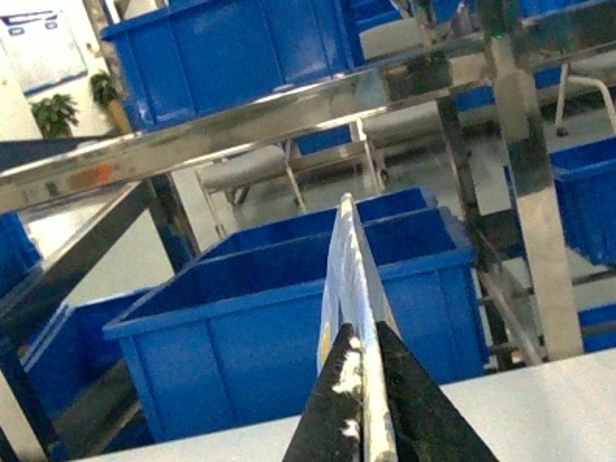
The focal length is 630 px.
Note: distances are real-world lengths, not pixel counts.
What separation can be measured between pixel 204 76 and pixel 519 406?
601mm

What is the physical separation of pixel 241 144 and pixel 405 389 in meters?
0.568

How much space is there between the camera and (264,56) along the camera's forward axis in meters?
0.876

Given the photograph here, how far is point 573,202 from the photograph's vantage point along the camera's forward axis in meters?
1.073

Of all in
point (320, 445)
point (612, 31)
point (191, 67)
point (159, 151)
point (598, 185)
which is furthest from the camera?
point (598, 185)

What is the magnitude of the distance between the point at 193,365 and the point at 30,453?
23.1 cm

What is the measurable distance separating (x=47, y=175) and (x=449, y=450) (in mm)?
660

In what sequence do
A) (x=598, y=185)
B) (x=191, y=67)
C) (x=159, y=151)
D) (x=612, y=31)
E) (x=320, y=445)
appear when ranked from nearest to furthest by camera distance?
1. (x=320, y=445)
2. (x=612, y=31)
3. (x=159, y=151)
4. (x=191, y=67)
5. (x=598, y=185)

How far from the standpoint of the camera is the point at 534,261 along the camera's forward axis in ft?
2.083

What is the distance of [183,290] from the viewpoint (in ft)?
3.531

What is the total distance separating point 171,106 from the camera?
918mm

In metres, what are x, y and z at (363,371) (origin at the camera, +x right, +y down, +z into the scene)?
(0.007, 0.019, 0.085)

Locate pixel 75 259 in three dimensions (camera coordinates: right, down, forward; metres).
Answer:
(-0.405, 0.049, 1.092)

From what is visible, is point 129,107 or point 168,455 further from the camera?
point 129,107

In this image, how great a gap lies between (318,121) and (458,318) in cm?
29.7

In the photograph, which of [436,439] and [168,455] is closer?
[436,439]

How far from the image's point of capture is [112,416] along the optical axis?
1.025 metres

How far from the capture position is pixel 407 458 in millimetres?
75

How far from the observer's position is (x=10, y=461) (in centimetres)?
80.8

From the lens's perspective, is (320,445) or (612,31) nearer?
(320,445)

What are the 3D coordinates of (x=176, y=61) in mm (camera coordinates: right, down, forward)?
(-191, -247, 898)

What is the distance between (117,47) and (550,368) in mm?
720

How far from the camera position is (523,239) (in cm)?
62.9
